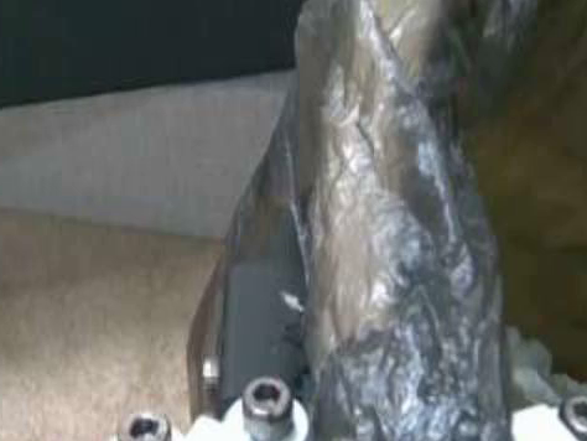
When the surface at (x=0, y=76) and the surface at (x=103, y=307) are compared by distance to the camera, the closer is the surface at (x=0, y=76).
When the surface at (x=34, y=102) and the surface at (x=196, y=258) are compared by distance to the camera, the closer is the surface at (x=34, y=102).
When the surface at (x=43, y=16) and the surface at (x=11, y=400) are compared by distance to the camera, the closer is the surface at (x=43, y=16).
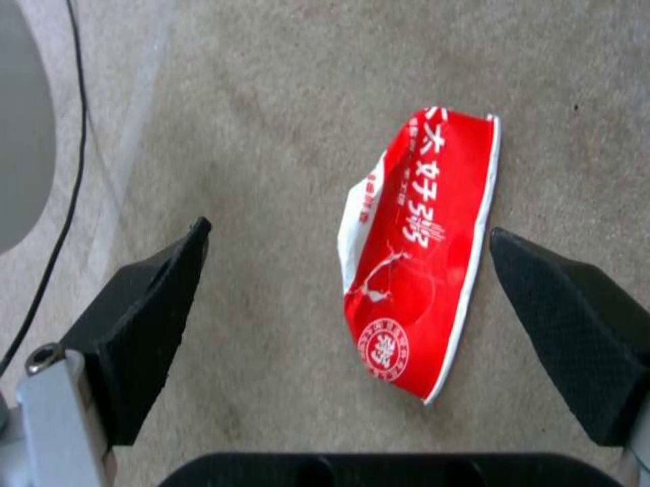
When the bowl at (x=419, y=257) and the surface at (x=397, y=82) are compared by distance to the camera, the closer is the bowl at (x=419, y=257).
When the surface at (x=568, y=327) and the surface at (x=240, y=82) are compared by distance to the camera, the closer is the surface at (x=568, y=327).
When the surface at (x=179, y=433) and the surface at (x=514, y=272) are compared by distance to the camera, the closer is the surface at (x=514, y=272).
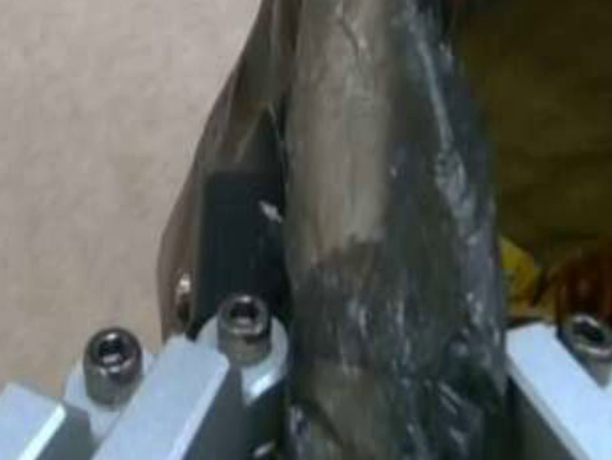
When the surface at (x=78, y=297) and the surface at (x=86, y=5) are compared by distance to the camera, the closer is the surface at (x=78, y=297).
When the surface at (x=37, y=285) and the surface at (x=185, y=92) are compared by distance to the camera, the closer is the surface at (x=37, y=285).
